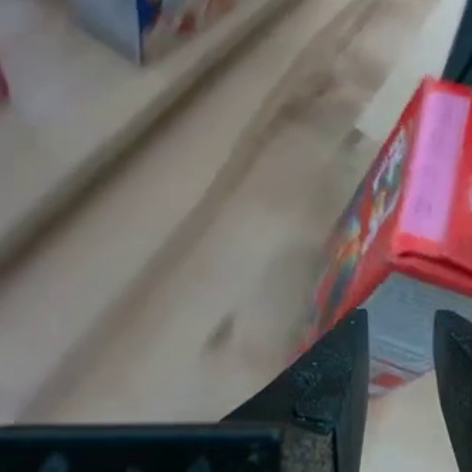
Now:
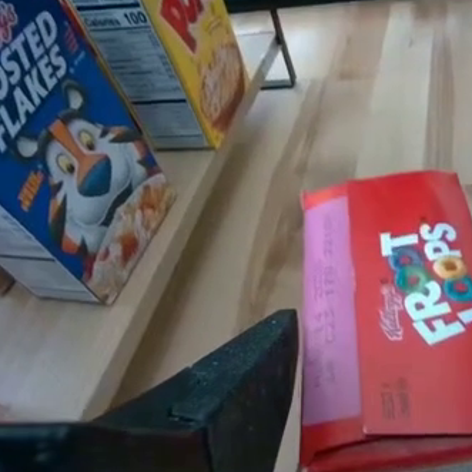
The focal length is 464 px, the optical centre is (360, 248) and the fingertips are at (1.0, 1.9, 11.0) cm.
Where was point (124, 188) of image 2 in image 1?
out of view
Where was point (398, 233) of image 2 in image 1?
out of view
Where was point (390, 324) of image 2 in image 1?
out of view
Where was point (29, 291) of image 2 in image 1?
[71, 7]
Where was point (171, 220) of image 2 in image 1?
[223, 25]
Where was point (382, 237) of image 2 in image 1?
out of view
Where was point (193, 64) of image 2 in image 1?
out of view
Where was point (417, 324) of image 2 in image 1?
out of view
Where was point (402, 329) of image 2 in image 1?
out of view
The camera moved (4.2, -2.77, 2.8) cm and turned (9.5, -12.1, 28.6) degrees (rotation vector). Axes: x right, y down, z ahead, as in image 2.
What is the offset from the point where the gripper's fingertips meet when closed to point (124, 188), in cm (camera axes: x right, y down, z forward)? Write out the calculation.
Same point in image 1: out of view, so can't triangulate
Estimated depth ≈ 21.0 cm
Right of the camera = (x - centre x) · depth / focal length = (124 - 360) · 21.0 / 464 = -10.7 cm
Down from the camera = (y - centre y) · depth / focal length = (188 - 248) · 21.0 / 464 = -2.7 cm
From the fingertips = (right, down, depth) - fingertips = (-10.7, -2.7, 21.0) - (1.0, 1.9, 11.0) = (-11.7, -4.6, 10.0) cm
Between the fingers? no
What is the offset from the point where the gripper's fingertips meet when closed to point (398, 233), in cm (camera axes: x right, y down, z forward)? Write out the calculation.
Same point in image 1: out of view, so can't triangulate
Estimated depth ≈ 10.5 cm
Right of the camera = (x - centre x) · depth / focal length = (398 - 360) · 10.5 / 464 = 0.9 cm
Down from the camera = (y - centre y) · depth / focal length = (233 - 248) · 10.5 / 464 = -0.3 cm
From the fingertips = (right, down, depth) - fingertips = (0.9, -0.3, 10.5) - (1.0, 1.9, 11.0) = (-0.1, -2.2, -0.5) cm
Between the fingers? no
